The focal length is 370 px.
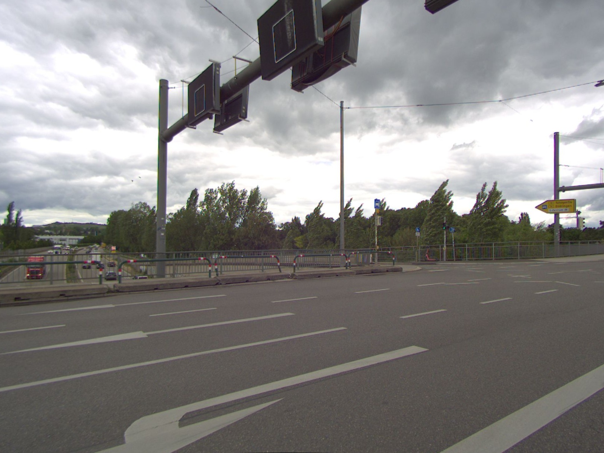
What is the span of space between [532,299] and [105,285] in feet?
37.6

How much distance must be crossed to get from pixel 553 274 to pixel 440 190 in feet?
67.5

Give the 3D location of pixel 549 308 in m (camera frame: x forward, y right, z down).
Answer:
(7.84, 5.09, 1.63)

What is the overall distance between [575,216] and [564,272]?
19.0m

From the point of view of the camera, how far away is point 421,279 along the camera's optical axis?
44.8 ft

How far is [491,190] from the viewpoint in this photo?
3093 centimetres

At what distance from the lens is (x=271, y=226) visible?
5937cm

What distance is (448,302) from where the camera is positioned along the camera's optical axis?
861 cm

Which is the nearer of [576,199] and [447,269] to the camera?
[447,269]

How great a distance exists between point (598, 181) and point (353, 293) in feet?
98.5

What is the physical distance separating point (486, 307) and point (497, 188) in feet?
85.8

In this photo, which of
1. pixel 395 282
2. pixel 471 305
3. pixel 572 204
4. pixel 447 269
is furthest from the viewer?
pixel 572 204

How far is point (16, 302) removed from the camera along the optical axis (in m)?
9.45

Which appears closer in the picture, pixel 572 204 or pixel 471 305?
pixel 471 305

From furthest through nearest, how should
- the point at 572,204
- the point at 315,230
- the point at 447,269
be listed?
the point at 315,230 → the point at 572,204 → the point at 447,269

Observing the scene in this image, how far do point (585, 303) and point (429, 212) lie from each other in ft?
89.7

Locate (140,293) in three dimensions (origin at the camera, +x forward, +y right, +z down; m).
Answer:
(10.32, -4.55, 1.83)

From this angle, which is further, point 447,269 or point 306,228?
point 306,228

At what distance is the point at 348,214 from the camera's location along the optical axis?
45123 millimetres

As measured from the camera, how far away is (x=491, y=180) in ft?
102

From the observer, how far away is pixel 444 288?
1123 centimetres

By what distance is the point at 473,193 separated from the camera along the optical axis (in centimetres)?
3154

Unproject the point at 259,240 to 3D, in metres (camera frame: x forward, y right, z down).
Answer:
(56.84, -6.48, 2.08)
